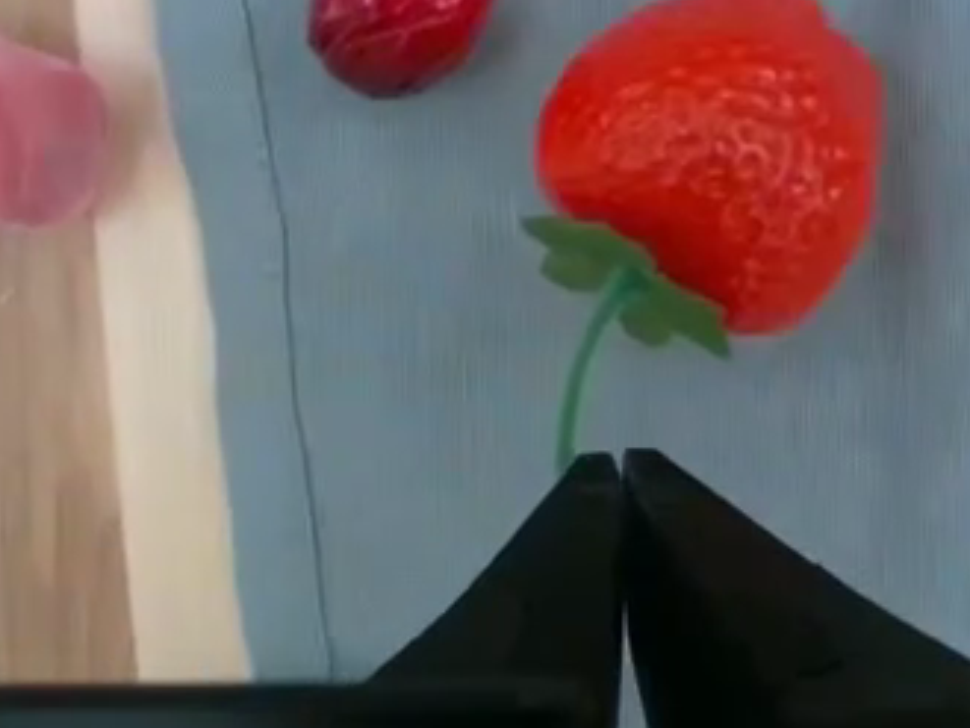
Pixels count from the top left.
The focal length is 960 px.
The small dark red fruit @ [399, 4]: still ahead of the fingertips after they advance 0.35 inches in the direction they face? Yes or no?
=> Yes
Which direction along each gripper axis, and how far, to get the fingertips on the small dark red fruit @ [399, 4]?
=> 25 millimetres left; 53 millimetres up; 20 millimetres forward
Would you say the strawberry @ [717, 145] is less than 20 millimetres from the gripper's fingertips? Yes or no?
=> No
